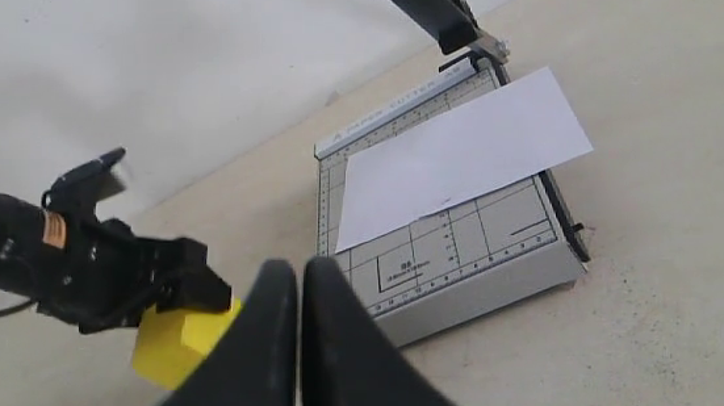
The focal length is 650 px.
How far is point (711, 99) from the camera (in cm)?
42.2
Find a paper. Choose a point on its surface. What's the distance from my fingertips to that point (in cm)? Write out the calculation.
Where the fingertips would meet: pixel (298, 303), depth ≈ 12.0 cm
Paper: pixel (511, 133), depth ≈ 45.8 cm
Ahead = object depth - fingertip depth = 45.8 - 12.0 = 33.8 cm
Right of the fingertips ≈ 14.9 cm
Down from the fingertips ≈ -3.1 cm
Total distance = √(ahead² + right² + down²) = √(33.8² + 14.9² + (-3.1)²) = 37.1 cm
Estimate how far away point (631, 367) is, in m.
0.336
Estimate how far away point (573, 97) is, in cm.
50.4
